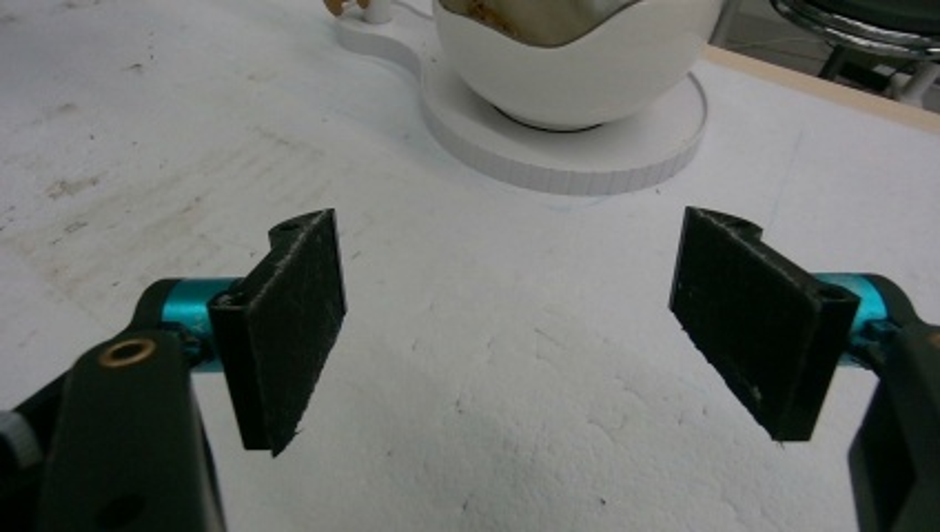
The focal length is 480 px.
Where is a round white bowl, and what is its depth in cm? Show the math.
Pixel: (575, 85)
Endpoints: (453, 65), (690, 65)
Size in pixels = 690 − 453 = 237 px
True size ≈ 10.9 cm
Depth = focal length × true size ÷ size in pixels = 480 × 10.9 ÷ 237 = 22.1 cm
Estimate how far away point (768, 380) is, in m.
0.085
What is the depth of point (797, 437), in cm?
8.3
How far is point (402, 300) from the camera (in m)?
0.196
